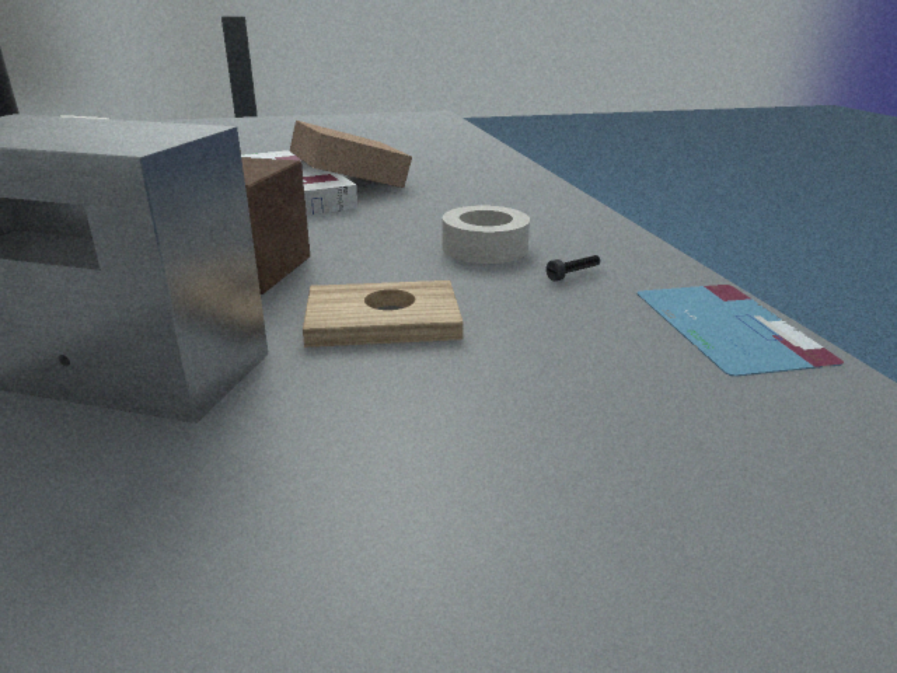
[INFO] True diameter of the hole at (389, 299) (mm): 24
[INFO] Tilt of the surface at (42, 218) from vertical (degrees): 0
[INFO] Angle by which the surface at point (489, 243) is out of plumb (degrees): 0
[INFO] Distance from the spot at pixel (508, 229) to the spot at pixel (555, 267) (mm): 41
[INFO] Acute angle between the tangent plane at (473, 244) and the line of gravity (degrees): 0
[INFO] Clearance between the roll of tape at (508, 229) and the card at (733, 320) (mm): 75
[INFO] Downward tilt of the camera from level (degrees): 27
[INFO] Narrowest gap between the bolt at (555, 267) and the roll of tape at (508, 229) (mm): 29
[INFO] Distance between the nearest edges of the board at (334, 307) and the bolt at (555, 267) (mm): 57
